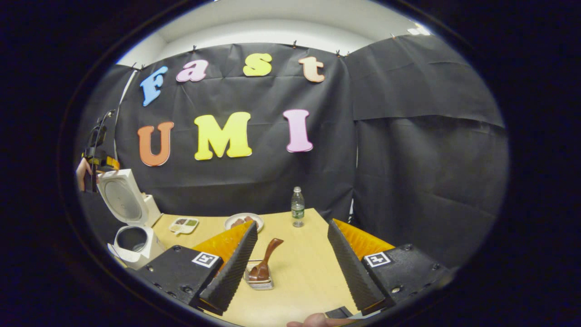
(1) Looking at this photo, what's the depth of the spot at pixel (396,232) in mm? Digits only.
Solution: 651
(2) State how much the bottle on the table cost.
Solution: Can't tell from the photo.
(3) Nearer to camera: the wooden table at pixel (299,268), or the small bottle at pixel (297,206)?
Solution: wooden table
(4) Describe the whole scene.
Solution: A fisheye view shows a light wooden table with a bottle, a plate, a small tray, a clear container holding something brown, and a white appliance with its lid open. Two dark gripper jaws with orange parts reach in from the bottom. Behind the table, colourful letters hang on a black curtain.
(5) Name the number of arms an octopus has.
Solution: An octopus has eight arms.
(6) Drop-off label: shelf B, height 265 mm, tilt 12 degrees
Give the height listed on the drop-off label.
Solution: The listed height is 265 mm.
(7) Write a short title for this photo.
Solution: Gripper Over a Tabletop
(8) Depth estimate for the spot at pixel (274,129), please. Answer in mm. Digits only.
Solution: 881
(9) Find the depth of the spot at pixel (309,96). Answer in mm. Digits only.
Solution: 916
